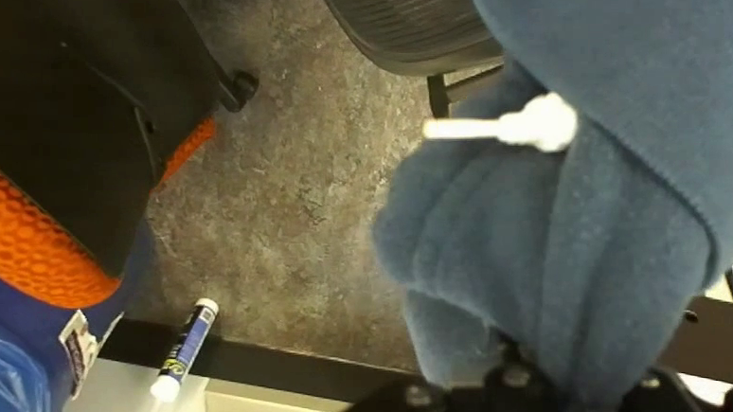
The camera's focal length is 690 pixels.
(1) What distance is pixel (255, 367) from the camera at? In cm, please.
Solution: 200.3
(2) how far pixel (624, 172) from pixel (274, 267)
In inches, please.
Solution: 70.6
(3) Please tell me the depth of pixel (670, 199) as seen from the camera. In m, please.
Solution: 0.119
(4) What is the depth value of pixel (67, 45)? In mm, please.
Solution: 867
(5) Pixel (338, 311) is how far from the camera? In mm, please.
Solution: 1930
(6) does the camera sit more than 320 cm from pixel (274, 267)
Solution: No.
